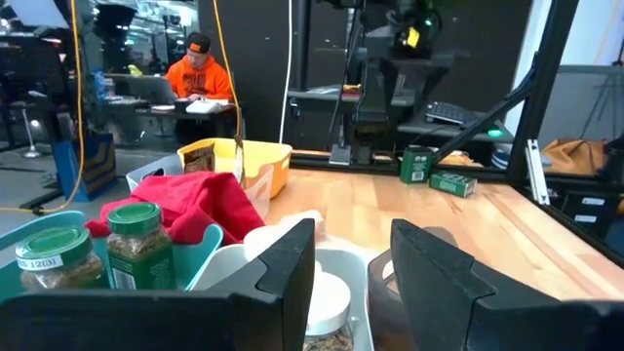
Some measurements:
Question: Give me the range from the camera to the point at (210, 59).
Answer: Roughly 9.6 feet.

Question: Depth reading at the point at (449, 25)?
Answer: I'd estimate 9.6 feet.

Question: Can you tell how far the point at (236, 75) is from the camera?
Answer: Somewhere near 10.9 feet.

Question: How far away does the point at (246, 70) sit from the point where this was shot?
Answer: Somewhere near 10.8 feet.

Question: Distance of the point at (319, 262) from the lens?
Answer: It's roughly 1.0 feet from the lens.

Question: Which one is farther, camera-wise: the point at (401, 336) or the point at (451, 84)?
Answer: The point at (451, 84).

